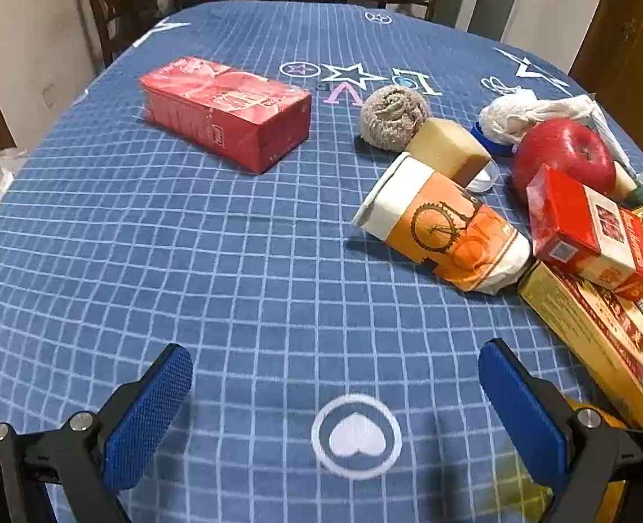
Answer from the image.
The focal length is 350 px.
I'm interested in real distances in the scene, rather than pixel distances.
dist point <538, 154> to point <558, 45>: 231.1 centimetres.
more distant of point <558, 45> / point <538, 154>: Point <558, 45>.
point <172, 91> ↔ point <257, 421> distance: 21.4 centimetres.
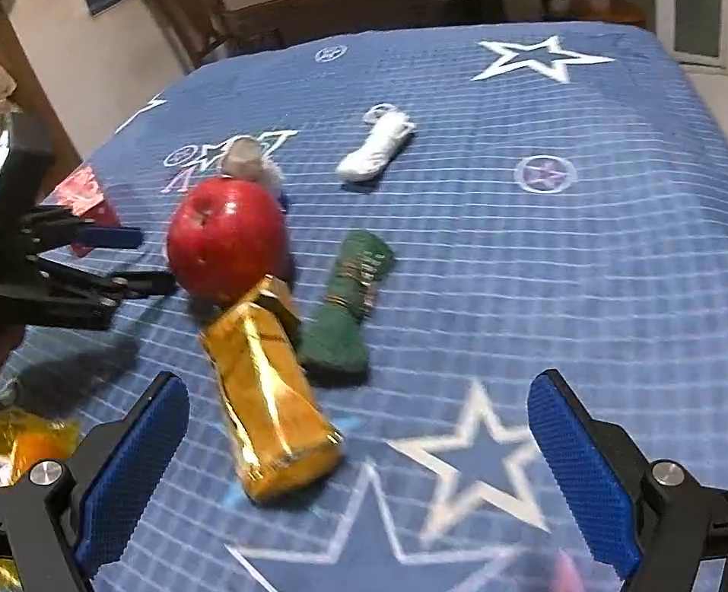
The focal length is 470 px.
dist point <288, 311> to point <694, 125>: 34.3 centimetres.
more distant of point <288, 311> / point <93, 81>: Point <93, 81>.
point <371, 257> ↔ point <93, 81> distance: 169.0 centimetres.
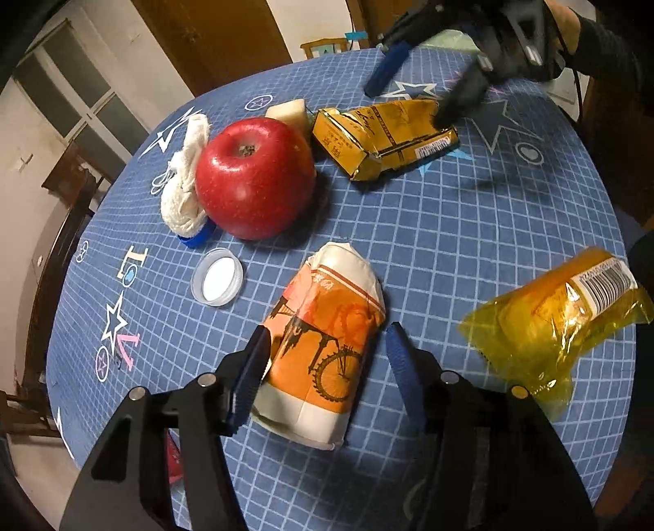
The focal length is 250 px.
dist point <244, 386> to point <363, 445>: 7.1 centimetres.
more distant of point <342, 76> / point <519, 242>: Point <342, 76>.
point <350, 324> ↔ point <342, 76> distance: 31.3 centimetres.
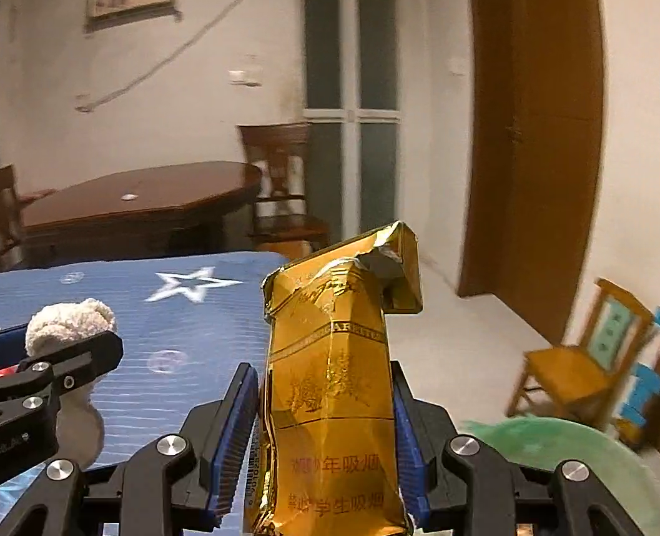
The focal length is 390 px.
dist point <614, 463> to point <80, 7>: 293.0 centimetres.
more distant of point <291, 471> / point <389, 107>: Point <389, 107>.
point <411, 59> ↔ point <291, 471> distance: 260.0 centimetres.
